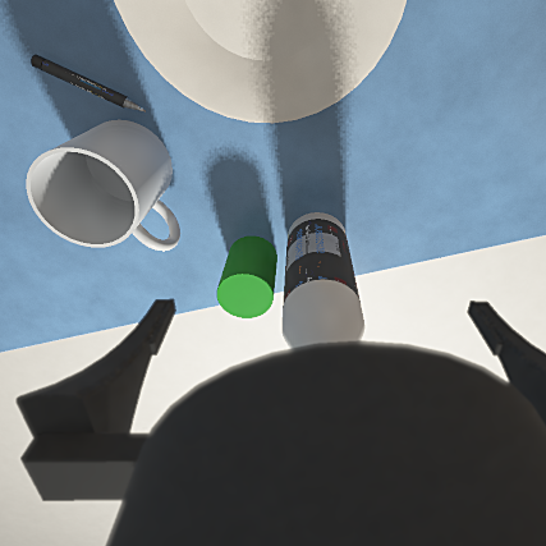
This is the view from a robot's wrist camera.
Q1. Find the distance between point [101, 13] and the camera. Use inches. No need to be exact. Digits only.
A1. 12

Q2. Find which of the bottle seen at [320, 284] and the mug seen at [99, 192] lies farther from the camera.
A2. mug

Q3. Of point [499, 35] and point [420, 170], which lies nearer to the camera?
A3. point [499, 35]

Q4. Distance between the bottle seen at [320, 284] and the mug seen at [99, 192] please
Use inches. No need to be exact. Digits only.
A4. 9

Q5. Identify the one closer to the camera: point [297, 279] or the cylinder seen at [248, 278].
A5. point [297, 279]

